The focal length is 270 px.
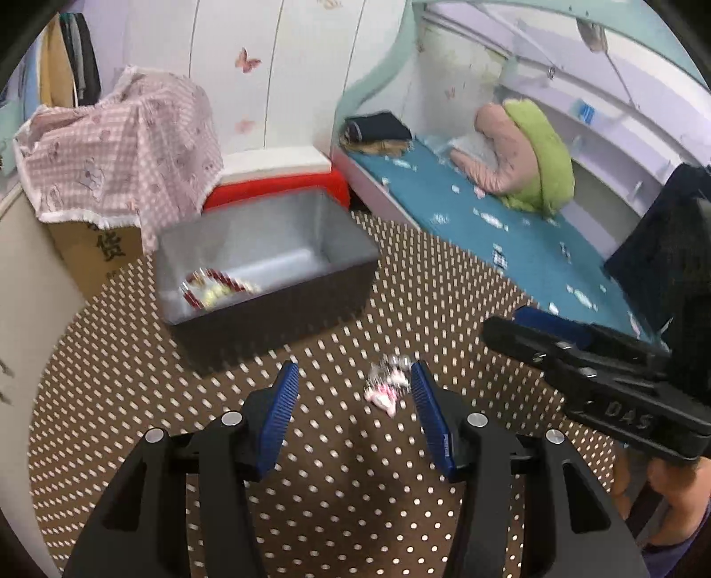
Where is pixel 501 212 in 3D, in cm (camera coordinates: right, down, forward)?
(68.1, -40.2, 111.8)

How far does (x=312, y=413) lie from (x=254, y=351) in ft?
0.192

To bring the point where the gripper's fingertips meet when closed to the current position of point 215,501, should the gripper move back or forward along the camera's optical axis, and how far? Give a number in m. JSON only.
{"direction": "back", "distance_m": 0.088}

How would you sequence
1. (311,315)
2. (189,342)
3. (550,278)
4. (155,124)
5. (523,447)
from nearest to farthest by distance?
1. (523,447)
2. (189,342)
3. (311,315)
4. (155,124)
5. (550,278)

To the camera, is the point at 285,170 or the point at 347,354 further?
the point at 285,170

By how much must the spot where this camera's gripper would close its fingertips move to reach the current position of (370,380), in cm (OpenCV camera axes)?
(1.0, 2.4, 6.2)

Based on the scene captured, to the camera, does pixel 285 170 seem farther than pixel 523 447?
Yes

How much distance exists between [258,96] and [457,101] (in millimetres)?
1258

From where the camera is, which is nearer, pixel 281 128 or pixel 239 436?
pixel 239 436

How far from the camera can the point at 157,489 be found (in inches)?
1.61

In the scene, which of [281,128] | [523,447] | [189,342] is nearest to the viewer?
[523,447]

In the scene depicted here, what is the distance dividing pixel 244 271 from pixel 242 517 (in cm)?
22.6

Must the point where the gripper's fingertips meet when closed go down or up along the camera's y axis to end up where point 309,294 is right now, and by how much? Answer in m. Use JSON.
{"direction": "up", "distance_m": 0.037}

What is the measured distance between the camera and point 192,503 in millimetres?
112

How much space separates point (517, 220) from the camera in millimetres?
1106

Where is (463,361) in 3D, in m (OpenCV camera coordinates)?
(0.090, 0.053, 0.215)

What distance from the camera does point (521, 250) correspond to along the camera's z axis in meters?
0.924

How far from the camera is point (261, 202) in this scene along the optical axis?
0.667 feet

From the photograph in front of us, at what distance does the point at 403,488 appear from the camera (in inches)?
5.68

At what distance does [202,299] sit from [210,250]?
4.1 centimetres

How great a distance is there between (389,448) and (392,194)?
1017 mm

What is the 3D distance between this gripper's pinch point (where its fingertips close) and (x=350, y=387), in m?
0.064

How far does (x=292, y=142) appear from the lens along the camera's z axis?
1.315m

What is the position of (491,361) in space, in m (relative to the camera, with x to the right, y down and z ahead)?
(0.120, 0.056, 0.219)

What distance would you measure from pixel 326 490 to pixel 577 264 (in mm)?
1362

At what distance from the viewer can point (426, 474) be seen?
152mm

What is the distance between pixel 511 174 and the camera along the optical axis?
1.088 meters
